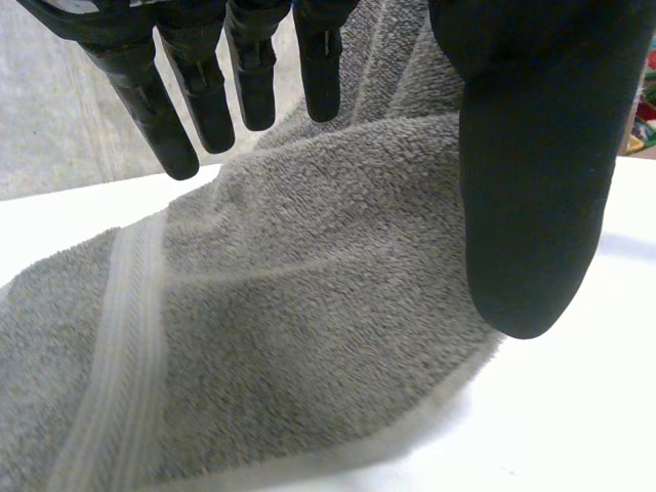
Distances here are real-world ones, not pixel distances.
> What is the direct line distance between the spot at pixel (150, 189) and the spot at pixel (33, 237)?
about 7.6 in
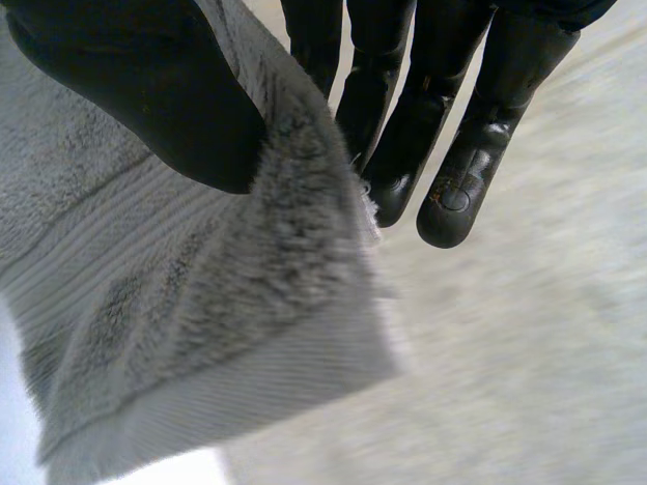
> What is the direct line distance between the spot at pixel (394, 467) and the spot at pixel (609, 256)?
about 15.9 in
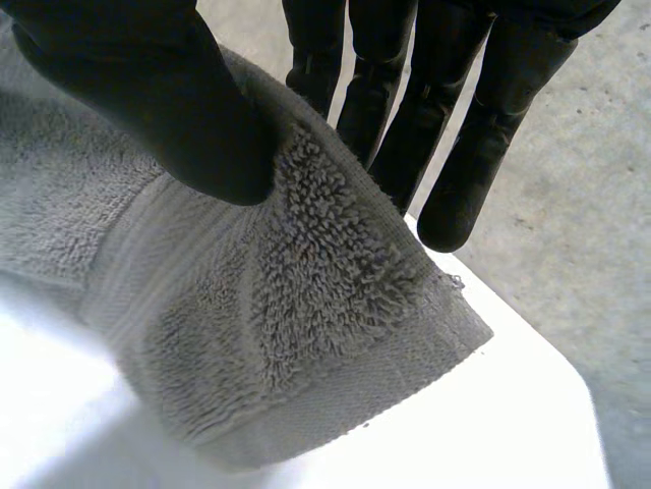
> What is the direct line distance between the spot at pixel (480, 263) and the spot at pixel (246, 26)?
about 22.5 in
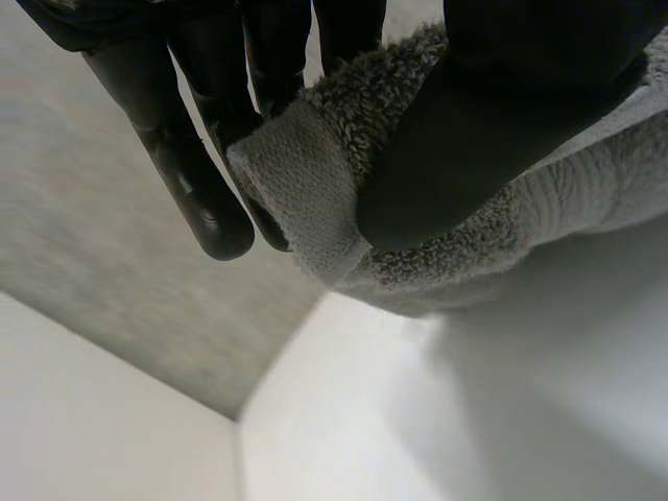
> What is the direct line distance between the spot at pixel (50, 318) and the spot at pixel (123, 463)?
about 11.0 in
